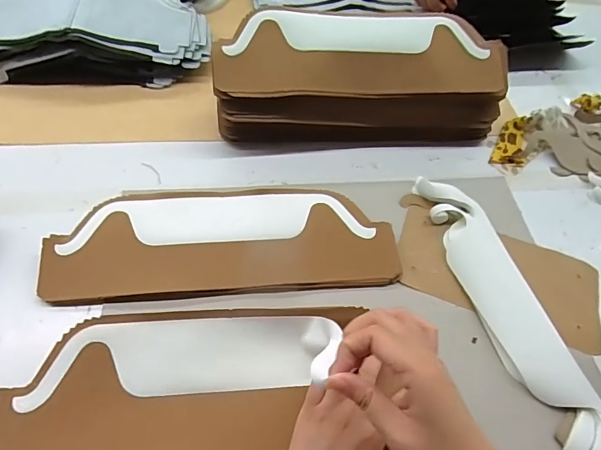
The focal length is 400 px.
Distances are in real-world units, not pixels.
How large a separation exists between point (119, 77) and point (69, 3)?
0.480 ft

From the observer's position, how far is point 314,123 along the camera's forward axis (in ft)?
1.897

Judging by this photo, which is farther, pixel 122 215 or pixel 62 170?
pixel 62 170

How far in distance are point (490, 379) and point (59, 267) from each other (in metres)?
0.499

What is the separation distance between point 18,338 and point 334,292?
353mm

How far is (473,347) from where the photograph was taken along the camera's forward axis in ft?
1.467

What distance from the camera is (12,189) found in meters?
0.523

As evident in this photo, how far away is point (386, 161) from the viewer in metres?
0.598

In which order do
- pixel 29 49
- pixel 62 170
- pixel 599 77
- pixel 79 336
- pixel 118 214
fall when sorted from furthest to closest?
pixel 599 77
pixel 29 49
pixel 62 170
pixel 118 214
pixel 79 336

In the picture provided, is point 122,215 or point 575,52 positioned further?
point 575,52

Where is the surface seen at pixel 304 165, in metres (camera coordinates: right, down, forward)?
(0.006, -0.087, 0.582)

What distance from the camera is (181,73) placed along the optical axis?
64.9 centimetres

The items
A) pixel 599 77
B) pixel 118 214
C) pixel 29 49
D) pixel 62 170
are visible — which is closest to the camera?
pixel 118 214

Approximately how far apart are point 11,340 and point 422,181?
533 millimetres

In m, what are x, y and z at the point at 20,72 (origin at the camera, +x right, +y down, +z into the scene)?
(-0.442, -0.240, 0.622)

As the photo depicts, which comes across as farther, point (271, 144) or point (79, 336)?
point (271, 144)

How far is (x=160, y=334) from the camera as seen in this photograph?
1.288 ft

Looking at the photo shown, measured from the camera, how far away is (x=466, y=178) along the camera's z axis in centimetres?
59.0

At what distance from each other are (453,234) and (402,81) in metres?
0.225

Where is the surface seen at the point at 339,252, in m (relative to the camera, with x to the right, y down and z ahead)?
(0.050, 0.035, 0.501)

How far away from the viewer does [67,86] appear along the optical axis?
633 millimetres

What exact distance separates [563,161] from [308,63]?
0.417m

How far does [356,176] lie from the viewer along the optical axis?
57.5cm
